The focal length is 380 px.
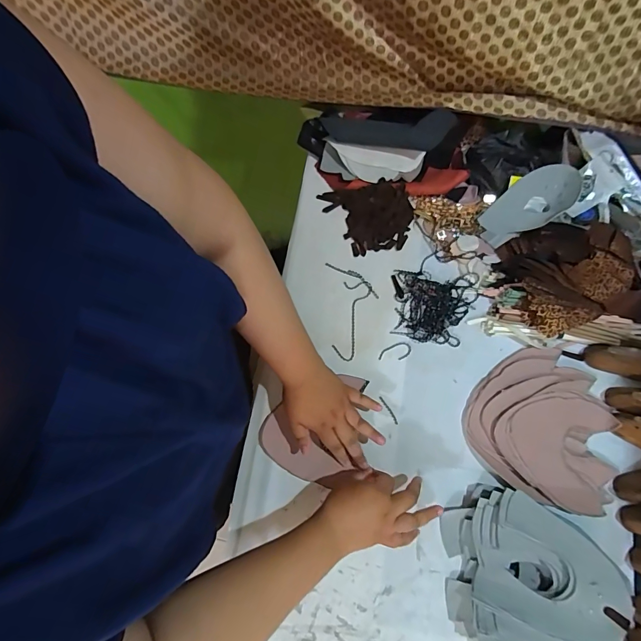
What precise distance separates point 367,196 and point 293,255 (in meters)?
0.17

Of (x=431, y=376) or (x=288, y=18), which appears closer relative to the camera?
(x=431, y=376)

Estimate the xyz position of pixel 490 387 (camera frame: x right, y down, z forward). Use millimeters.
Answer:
(272, 108, 610)

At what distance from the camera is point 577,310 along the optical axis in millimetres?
601

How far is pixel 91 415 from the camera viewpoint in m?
0.22

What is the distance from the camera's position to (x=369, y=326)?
63.9 cm

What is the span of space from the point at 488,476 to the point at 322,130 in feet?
2.08

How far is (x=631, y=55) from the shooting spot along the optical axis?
58.6 centimetres

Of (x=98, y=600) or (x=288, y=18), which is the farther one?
(x=288, y=18)

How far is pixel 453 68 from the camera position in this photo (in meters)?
0.71

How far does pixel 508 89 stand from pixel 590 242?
1.089ft

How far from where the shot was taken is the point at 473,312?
2.146ft

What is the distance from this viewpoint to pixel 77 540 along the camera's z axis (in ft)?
0.69

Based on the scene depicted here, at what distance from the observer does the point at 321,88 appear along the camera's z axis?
775mm

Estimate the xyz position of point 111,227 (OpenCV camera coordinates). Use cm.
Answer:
(-12.4, -5.5, 22.7)

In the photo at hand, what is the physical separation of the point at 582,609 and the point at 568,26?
2.666ft

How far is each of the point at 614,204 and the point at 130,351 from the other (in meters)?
0.79

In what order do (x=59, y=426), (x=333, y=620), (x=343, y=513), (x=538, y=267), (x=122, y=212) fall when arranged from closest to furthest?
1. (x=59, y=426)
2. (x=122, y=212)
3. (x=343, y=513)
4. (x=333, y=620)
5. (x=538, y=267)

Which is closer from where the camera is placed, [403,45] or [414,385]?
[414,385]

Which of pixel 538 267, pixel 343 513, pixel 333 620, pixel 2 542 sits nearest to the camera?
pixel 2 542

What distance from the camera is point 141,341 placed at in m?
0.25

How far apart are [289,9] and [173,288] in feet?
2.15

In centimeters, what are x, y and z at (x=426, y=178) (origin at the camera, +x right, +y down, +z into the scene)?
(19.6, -26.1, 70.1)
